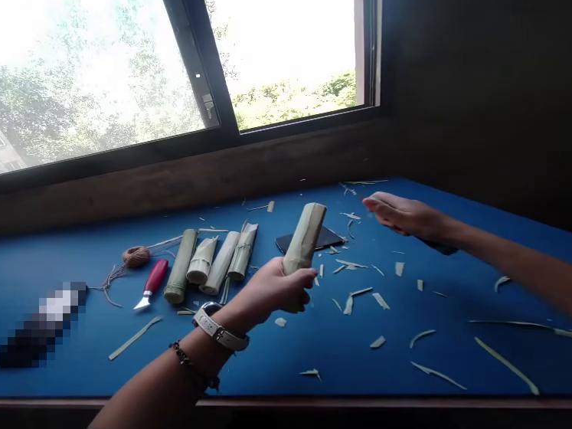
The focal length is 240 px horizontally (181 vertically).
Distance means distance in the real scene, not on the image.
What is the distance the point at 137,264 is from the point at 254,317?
1.176ft

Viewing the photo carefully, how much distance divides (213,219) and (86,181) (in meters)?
0.505

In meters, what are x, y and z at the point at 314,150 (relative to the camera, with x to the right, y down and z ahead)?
(0.079, -0.257, 0.776)

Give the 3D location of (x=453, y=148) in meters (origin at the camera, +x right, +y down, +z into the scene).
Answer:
(0.428, -0.247, 0.840)

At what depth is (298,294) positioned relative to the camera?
0.297m

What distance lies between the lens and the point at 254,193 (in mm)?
810

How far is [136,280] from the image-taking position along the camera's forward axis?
0.444 m

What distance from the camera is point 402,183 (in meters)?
0.824

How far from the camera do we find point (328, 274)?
1.498 feet

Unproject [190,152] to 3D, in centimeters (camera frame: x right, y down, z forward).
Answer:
(-28.6, -25.5, 68.4)

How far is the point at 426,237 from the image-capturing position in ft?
1.219

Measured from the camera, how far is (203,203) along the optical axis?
792 millimetres

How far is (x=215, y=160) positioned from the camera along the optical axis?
2.371 ft

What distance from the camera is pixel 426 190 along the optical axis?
794 millimetres

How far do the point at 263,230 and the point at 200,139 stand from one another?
1.347 ft

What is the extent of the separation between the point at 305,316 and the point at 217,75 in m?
0.733
